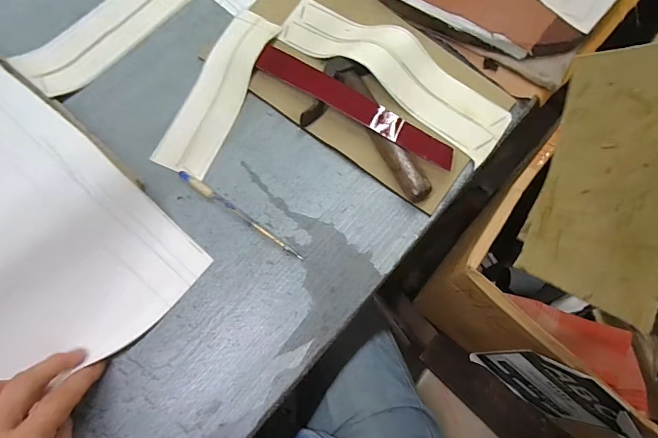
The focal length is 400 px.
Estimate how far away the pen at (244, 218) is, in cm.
38.6
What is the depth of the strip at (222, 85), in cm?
41.8
